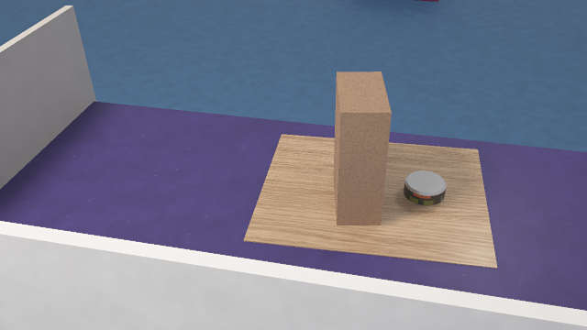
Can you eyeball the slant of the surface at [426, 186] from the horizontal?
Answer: 0°
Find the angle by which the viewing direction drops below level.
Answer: 35°
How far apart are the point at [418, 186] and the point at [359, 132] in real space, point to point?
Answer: 0.241 m
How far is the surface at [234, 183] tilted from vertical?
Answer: 90°
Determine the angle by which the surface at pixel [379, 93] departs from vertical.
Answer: 90°
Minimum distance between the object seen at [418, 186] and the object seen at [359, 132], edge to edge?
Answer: 0.058 m
